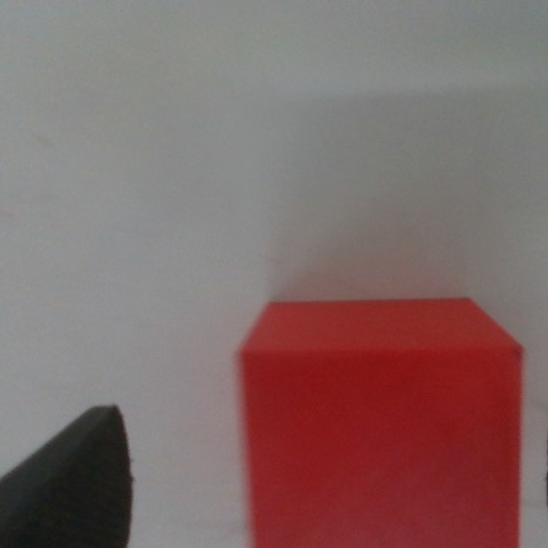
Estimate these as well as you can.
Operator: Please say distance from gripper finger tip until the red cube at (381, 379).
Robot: Distance is 0.6in.
